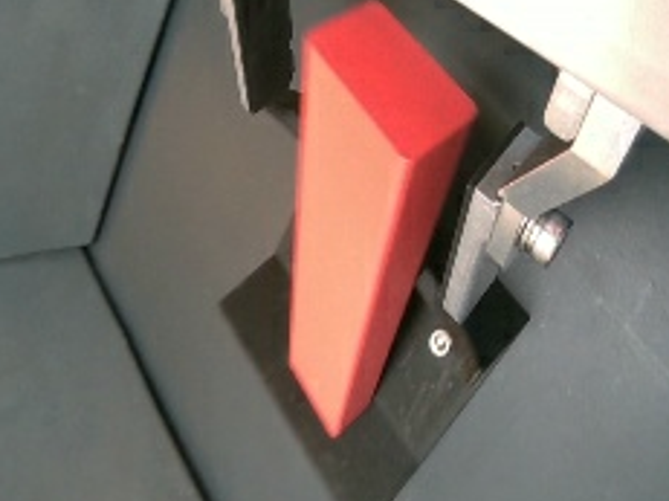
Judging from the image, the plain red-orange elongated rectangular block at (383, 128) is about 12.8 cm long.
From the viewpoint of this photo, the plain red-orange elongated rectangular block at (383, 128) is 10.5 cm away.
